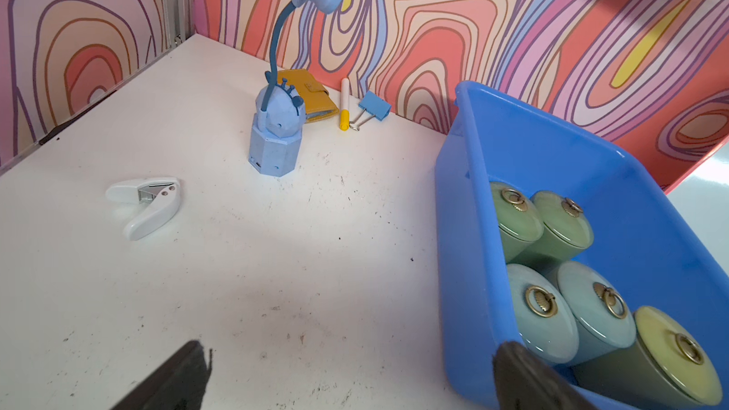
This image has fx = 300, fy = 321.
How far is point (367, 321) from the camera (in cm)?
30.1
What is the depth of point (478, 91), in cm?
44.0
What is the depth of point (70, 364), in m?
0.214
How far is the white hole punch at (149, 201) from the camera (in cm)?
27.7
